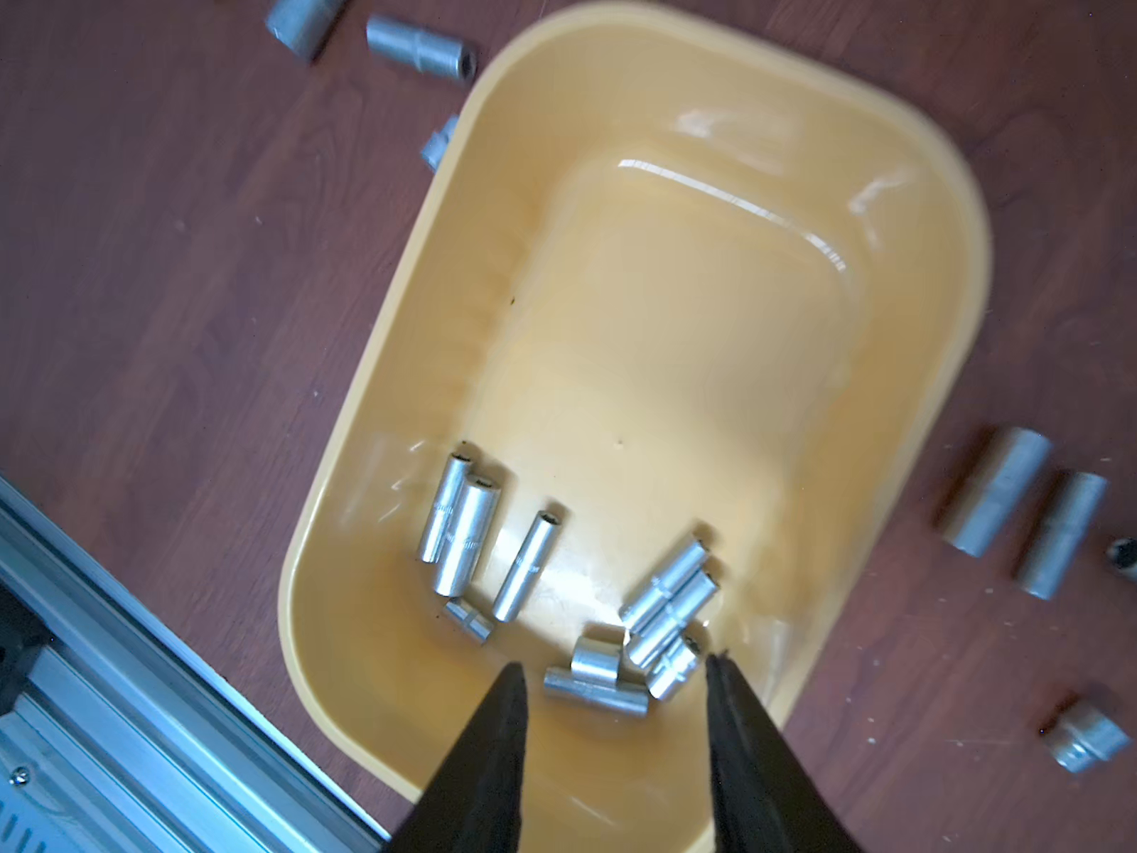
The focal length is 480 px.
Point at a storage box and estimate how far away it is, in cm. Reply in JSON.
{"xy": [666, 333], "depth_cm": 20.2}
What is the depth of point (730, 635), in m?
0.20
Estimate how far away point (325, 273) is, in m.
0.22
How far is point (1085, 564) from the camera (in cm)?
18.8
